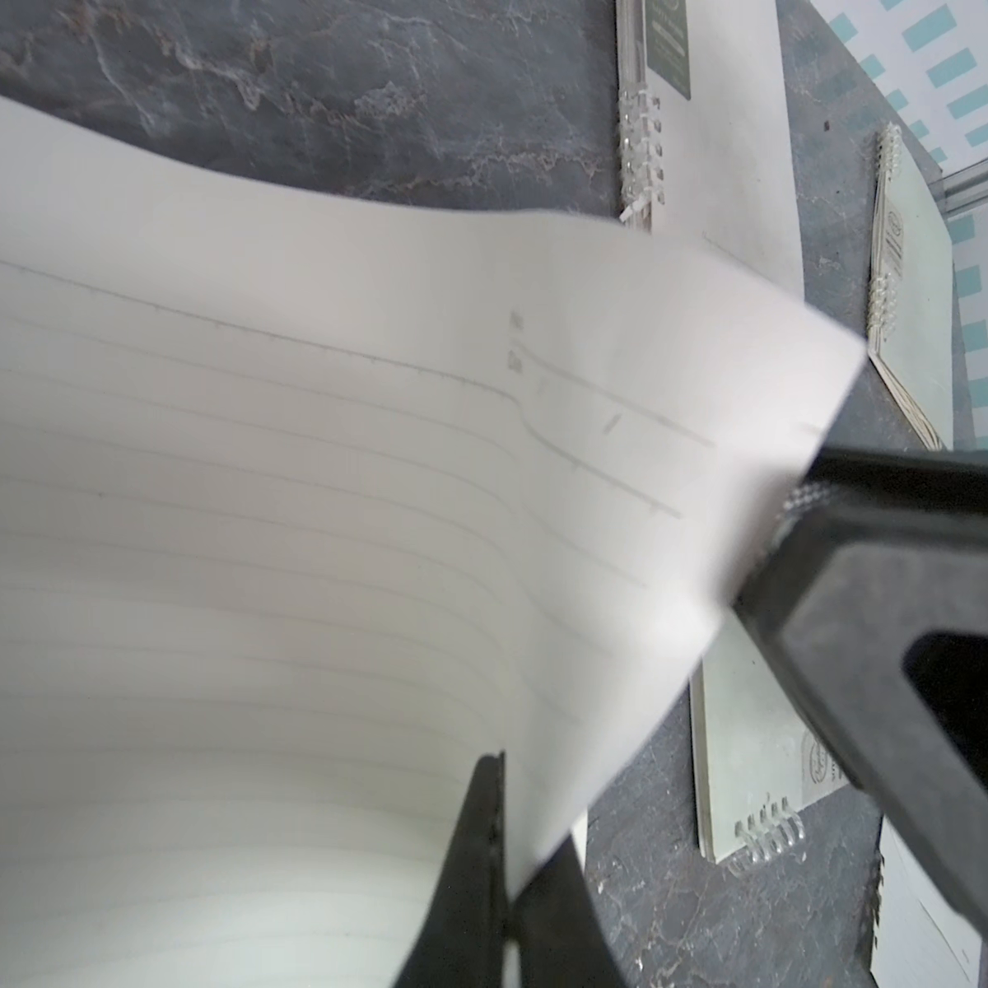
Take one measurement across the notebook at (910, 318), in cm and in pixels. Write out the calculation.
Actual size ≈ 22.7 cm
Edges: (909, 151), (911, 423)
Size in the image = sqrt((911 - 909)^2 + (423 - 151)^2) = 272 px
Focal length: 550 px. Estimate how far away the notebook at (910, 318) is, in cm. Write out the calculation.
Distance = focal length * actual size / size in the image = 550 * 22.7 / 272 = 45.9 cm
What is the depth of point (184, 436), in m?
0.12
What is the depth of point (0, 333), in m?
0.10
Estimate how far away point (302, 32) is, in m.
0.15
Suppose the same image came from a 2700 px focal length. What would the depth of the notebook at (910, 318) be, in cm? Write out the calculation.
Distance = focal length * actual size / size in the image = 2700 * 22.7 / 272 = 225.3 cm
